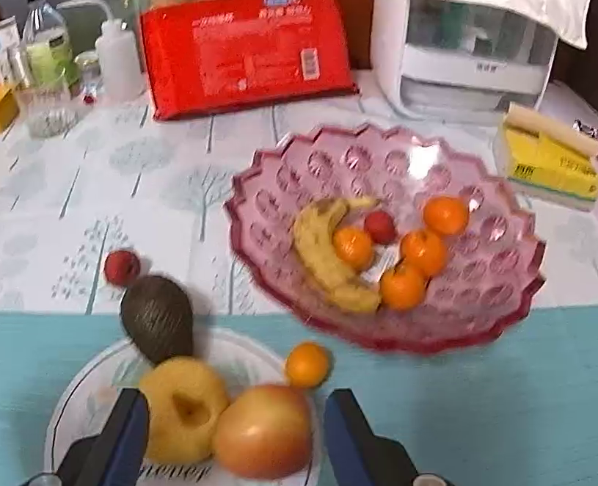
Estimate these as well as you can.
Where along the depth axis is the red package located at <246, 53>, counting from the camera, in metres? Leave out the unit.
0.561

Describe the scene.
A table with a patterned cloth holds a scalloped bowl of bananas, small orange fruits and a red fruit. In front, a plate with more fruit sits between the dark gripper fingers. Packages, bottles and a white appliance stand toward the back.

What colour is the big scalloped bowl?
The bowl is a see-through pink.

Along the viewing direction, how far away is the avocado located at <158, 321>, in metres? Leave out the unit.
0.309

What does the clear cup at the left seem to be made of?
Clear glass or plastic

